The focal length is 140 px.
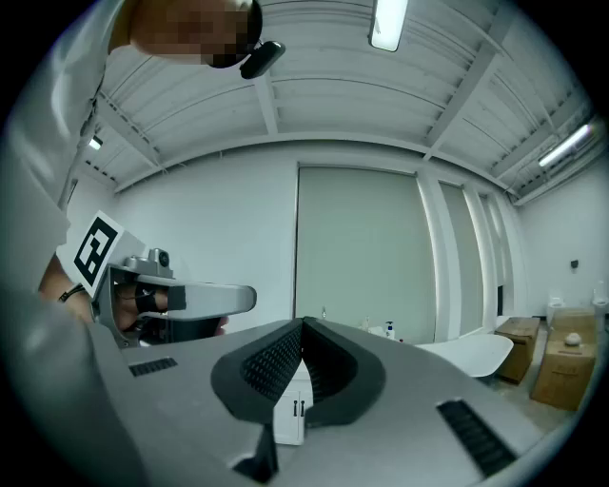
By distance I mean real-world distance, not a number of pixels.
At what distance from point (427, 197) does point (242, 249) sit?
2213 millimetres

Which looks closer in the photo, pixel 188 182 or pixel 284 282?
pixel 284 282

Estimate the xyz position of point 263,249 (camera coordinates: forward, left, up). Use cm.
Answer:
(123.2, 37.2, -5.4)

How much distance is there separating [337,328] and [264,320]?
1.227 m

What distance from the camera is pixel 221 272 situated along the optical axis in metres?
1.189

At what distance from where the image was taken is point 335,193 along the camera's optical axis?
1.537m

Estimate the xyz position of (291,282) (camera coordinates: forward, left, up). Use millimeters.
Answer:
(1202, 118, -339)

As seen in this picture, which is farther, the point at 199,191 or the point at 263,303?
the point at 199,191

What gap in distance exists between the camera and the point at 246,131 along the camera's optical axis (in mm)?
1331

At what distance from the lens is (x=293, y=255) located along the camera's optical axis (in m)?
1.285

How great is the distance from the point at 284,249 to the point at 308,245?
0.271 meters

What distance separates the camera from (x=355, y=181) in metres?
1.580

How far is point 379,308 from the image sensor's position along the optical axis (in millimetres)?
1258

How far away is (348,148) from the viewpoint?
1484 millimetres

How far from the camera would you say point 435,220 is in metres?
1.339

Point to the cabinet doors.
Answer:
(293,411)

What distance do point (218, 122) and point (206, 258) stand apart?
1.474m

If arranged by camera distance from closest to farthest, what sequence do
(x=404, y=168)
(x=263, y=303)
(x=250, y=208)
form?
(x=263, y=303) < (x=250, y=208) < (x=404, y=168)
